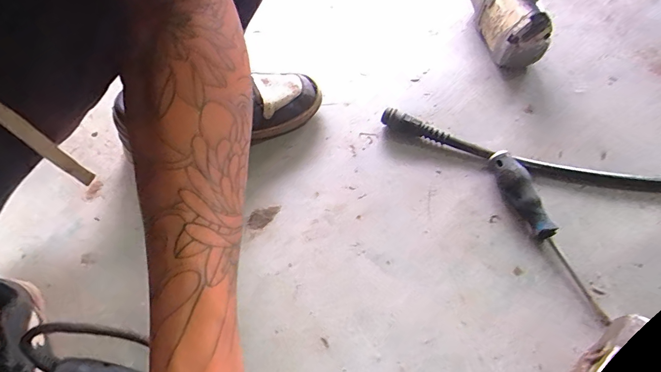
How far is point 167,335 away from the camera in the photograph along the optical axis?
0.612 feet

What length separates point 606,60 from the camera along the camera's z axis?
22.49 inches

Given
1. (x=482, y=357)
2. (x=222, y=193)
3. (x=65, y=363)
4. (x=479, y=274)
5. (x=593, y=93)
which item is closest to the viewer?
(x=222, y=193)

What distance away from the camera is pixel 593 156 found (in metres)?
0.486

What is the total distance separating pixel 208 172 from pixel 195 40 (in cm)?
7.1

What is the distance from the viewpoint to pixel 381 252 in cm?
44.2

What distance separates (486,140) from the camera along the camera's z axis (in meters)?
0.514

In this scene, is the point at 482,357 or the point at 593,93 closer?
the point at 482,357

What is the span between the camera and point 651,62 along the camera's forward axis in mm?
570

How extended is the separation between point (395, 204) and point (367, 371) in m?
0.191

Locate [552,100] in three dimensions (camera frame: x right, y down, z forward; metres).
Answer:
(0.317, -0.122, 0.540)

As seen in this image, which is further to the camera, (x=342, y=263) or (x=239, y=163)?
(x=342, y=263)

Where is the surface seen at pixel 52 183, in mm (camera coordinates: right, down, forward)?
(-382, -4, 520)

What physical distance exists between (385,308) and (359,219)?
10.9 centimetres

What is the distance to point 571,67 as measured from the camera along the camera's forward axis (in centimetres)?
59.7

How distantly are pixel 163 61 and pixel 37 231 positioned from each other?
417 millimetres

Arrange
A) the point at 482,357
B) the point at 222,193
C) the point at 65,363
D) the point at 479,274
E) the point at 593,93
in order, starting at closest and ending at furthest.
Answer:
the point at 222,193, the point at 65,363, the point at 482,357, the point at 479,274, the point at 593,93

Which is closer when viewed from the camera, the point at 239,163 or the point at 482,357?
the point at 239,163

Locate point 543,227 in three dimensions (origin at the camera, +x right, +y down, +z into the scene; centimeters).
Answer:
(24.0, 4.7, 42.6)

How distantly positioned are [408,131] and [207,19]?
13.90 inches

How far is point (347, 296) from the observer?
16.53 inches

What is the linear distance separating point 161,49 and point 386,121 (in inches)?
14.12

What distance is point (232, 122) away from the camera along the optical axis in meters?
0.215
